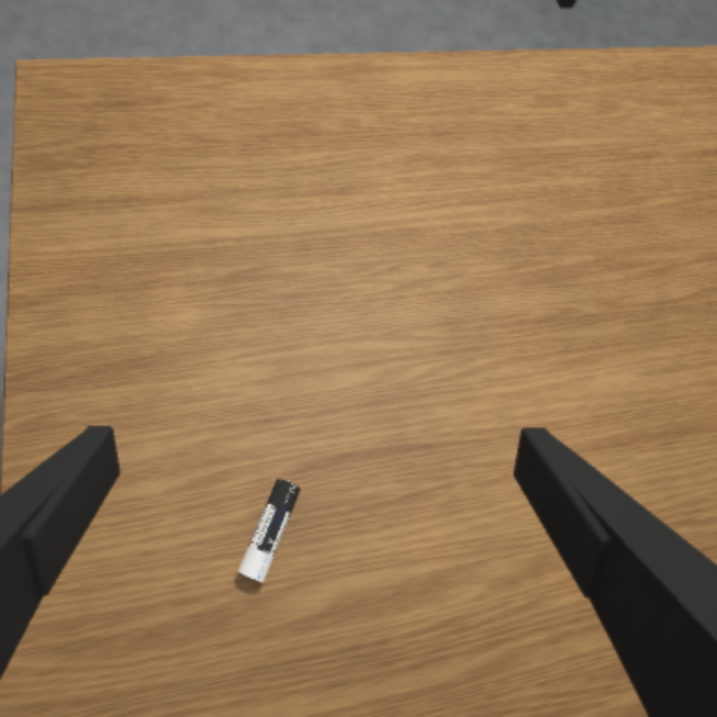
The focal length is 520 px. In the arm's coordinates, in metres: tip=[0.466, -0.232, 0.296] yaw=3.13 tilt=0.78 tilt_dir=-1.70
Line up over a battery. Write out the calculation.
Battery: at (269, 531)
Where the gripper would land if lowered straight down: (275, 524)
Error right in the image ~ -0.004 m
Error up in the image ~ -0.004 m
Image right, in the arm's axes = (cos(yaw), sin(yaw)) = (cos(3.13), sin(3.13)) = (-1.000, 0.012)
Image up, in the arm's axes = (-sin(yaw), cos(yaw)) = (-0.012, -1.000)
Move = error right * image right + error up * image up = -0.004 * (-1.000, 0.012) + (-0.004) * (-0.012, -1.000) = (0.004, 0.004) m
Goal = tip + move = (0.466, -0.232) + (0.004, 0.004) = (0.470, -0.228) m
Length of the move = sqrt(0.004**2 + 0.004**2) = 0.006 m
Lined up to begin with (within 0.02 m)? 0.006 < 0.02, so yes
